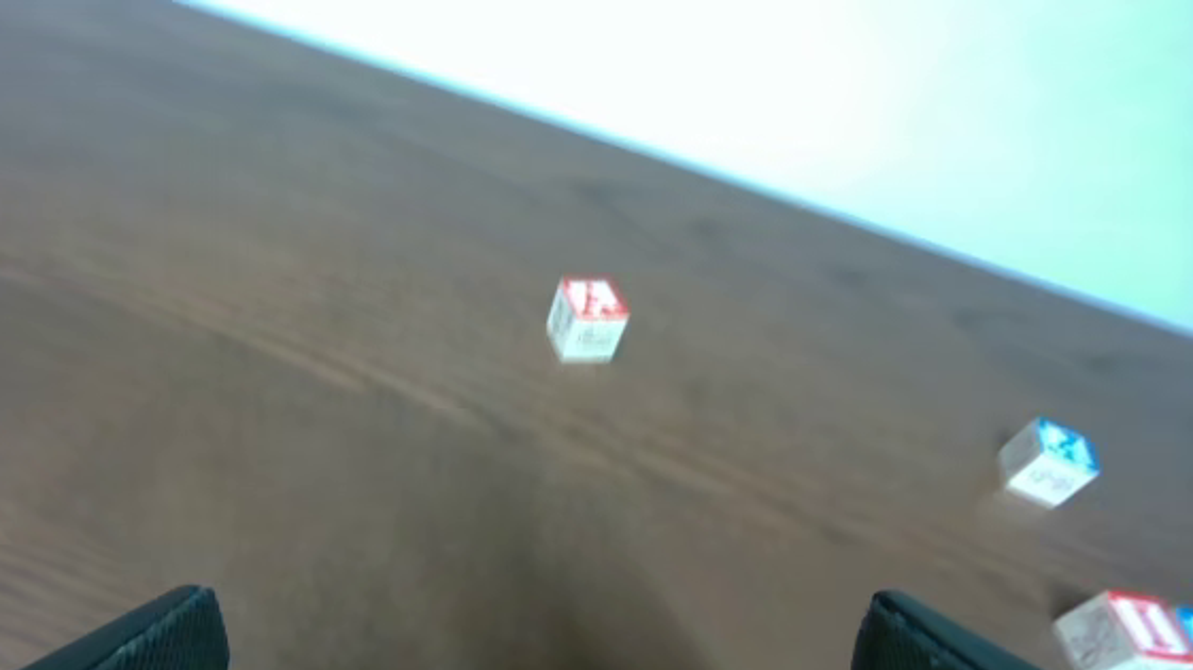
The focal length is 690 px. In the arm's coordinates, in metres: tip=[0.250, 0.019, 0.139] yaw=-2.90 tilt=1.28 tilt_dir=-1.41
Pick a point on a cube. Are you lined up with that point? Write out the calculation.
Cube: at (587, 315)
Where the gripper would land, going straight down: below the picture
Error right in the picture ≈ 0.056 m
Error up in the picture ≈ 0.226 m
Picture right, in the arm's axes = (cos(yaw), sin(yaw)) = (cos(-2.90), sin(-2.90)) = (-0.971, -0.239)
Picture up, in the arm's axes = (-sin(yaw), cos(yaw)) = (0.239, -0.971)
Move = error right × picture right + error up × picture up = 0.056 × (-0.971, -0.239) + 0.226 × (0.239, -0.971) = (0.000, -0.233) m
Target = tip + move = (0.250, 0.019) + (0.000, -0.233) = (0.250, -0.214) m
Length of the move = √(0.000² + (-0.233)²) = 0.233 m
Lined up (within 0.02 m)? 0.233 ≥ 0.02, so no
